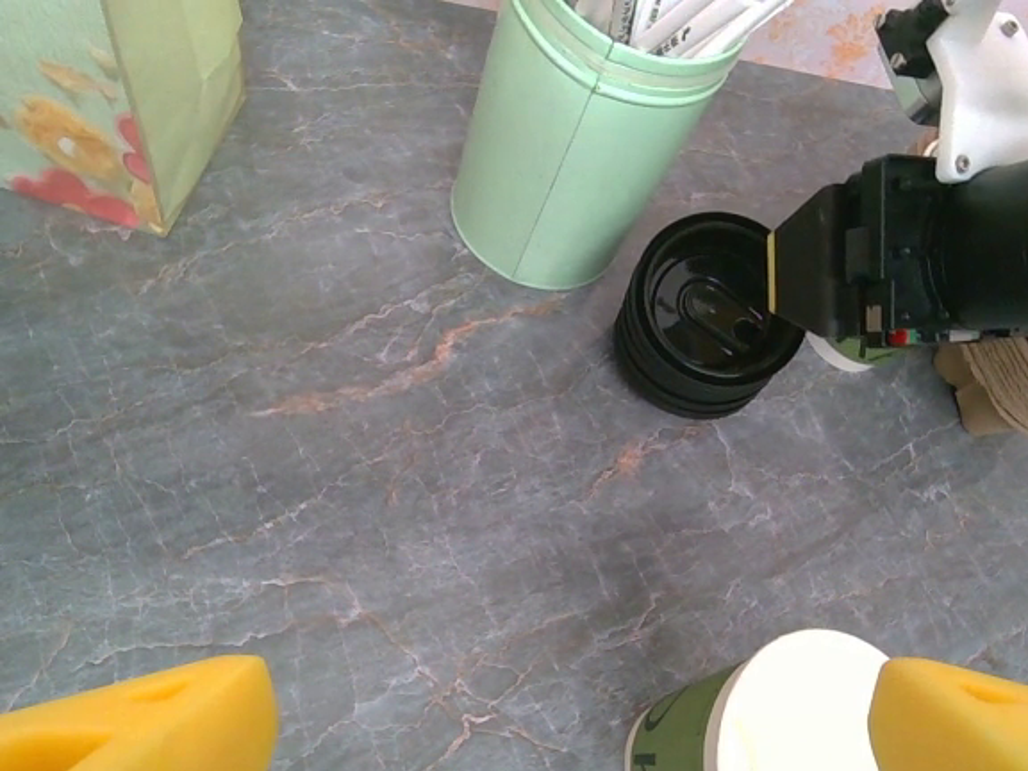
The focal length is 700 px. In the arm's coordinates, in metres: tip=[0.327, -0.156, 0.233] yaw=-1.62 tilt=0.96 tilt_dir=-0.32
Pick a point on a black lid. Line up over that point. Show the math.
Black lid: pixel (700, 343)
Where the gripper would land: (384, 749)
Gap right in the picture ≈ 0.129 m
Gap up in the picture ≈ 0.184 m
Picture right, in the arm's axes = (cos(yaw), sin(yaw)) = (cos(-1.62), sin(-1.62)) = (-0.049, -0.999)
Picture up, in the arm's axes = (-sin(yaw), cos(yaw)) = (0.999, -0.049)
Move = gap right · picture right + gap up · picture up = 0.129 · (-0.049, -0.999) + 0.184 · (0.999, -0.049) = (0.177, -0.138) m
Target = tip + move = (0.327, -0.156) + (0.177, -0.138) = (0.504, -0.294) m
Length of the move = √(0.177² + (-0.138)²) = 0.224 m
Lined up already (within 0.02 m)? 0.224 ≥ 0.02, so no
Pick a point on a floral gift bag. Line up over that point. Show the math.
Floral gift bag: pixel (120, 90)
Where the gripper would land: (384, 749)
Gap right in the picture ≈ -0.134 m
Gap up in the picture ≈ 0.227 m
Picture right, in the arm's axes = (cos(yaw), sin(yaw)) = (cos(-1.62), sin(-1.62)) = (-0.049, -0.999)
Picture up, in the arm's axes = (-sin(yaw), cos(yaw)) = (0.999, -0.049)
Move = gap right · picture right + gap up · picture up = -0.134 · (-0.049, -0.999) + 0.227 · (0.999, -0.049) = (0.233, 0.123) m
Target = tip + move = (0.327, -0.156) + (0.233, 0.123) = (0.560, -0.033) m
Length of the move = √(0.233² + 0.123²) = 0.263 m
Lined up already (within 0.02 m)? 0.263 ≥ 0.02, so no
